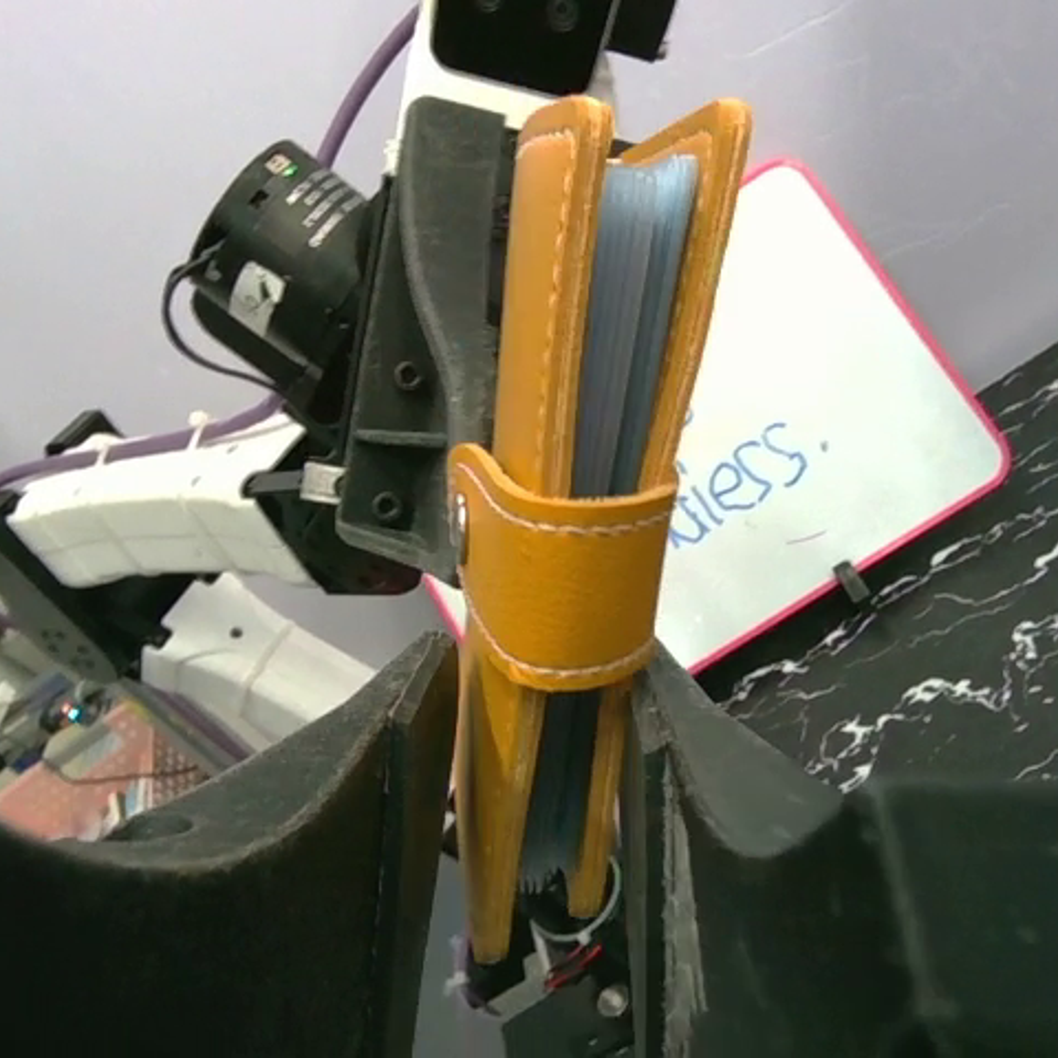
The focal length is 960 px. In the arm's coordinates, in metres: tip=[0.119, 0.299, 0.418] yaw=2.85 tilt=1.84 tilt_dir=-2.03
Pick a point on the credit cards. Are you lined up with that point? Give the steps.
Credit cards: at (629, 333)
Where the gripper would land if lowered straight down: below the picture
Gap right in the picture ≈ 0.041 m
Gap up in the picture ≈ -0.017 m (measured in the arm's xy plane; from this camera angle, the point appears above the landing spot)
Picture right, in the arm's axes = (cos(yaw), sin(yaw)) = (cos(2.85), sin(2.85)) = (-0.958, 0.287)
Picture up, in the arm's axes = (-sin(yaw), cos(yaw)) = (-0.287, -0.958)
Move = gap right × picture right + gap up × picture up = 0.041 × (-0.958, 0.287) + (-0.017) × (-0.287, -0.958) = (-0.034, 0.028) m
Goal = tip + move = (0.119, 0.299) + (-0.034, 0.028) = (0.085, 0.327) m
Distance to move = √((-0.034)² + 0.028²) = 0.044 m
Lined up (within 0.02 m)? 0.044 ≥ 0.02, so no
